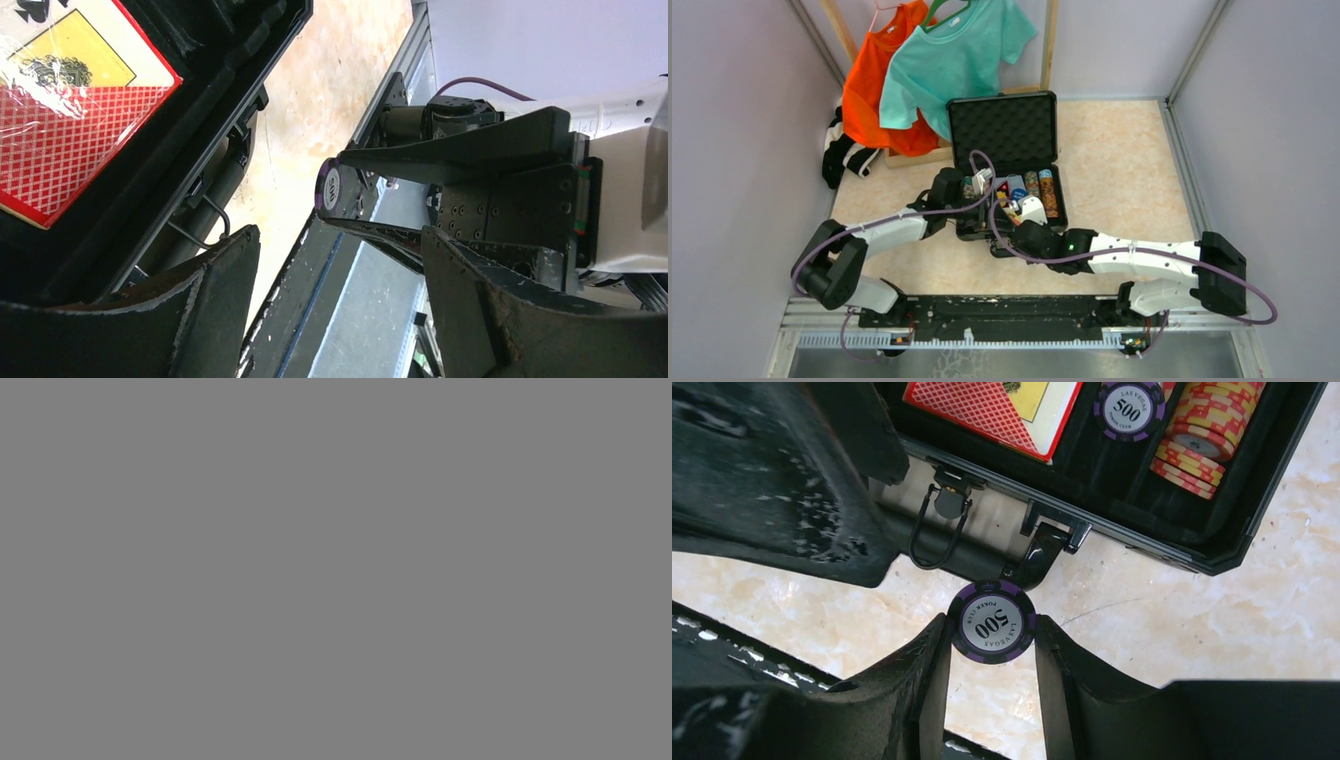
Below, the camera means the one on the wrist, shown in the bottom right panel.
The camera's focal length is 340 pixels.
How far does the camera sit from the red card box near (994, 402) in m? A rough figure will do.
I'd estimate 0.19 m.
